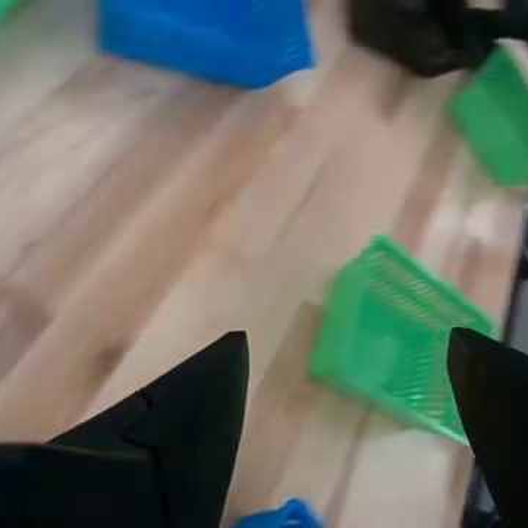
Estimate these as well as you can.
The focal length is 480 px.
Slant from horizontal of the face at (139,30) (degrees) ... 84°
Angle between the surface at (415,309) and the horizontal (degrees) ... 70°
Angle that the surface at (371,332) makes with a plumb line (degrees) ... 87°
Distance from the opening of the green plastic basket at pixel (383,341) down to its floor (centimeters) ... 5cm
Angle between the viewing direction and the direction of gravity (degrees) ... 36°
